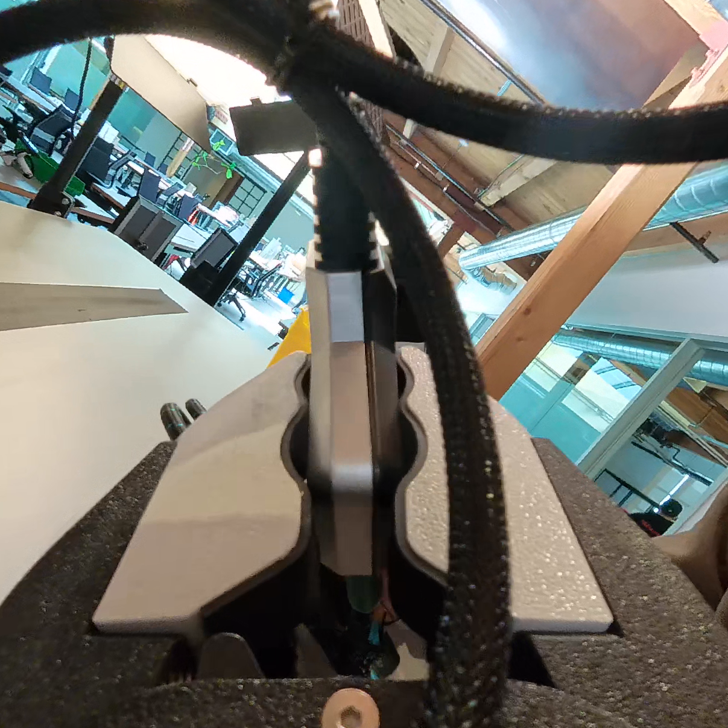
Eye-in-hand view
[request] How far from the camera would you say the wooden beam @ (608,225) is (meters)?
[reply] 1.876 m
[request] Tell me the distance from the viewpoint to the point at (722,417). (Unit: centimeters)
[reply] 450.1 cm
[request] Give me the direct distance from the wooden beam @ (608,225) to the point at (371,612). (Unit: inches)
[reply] 81.2 in
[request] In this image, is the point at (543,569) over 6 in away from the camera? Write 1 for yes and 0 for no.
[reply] 0
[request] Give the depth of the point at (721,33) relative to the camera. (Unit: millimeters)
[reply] 1901 mm
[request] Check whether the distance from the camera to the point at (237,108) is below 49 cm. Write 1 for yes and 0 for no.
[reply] 0
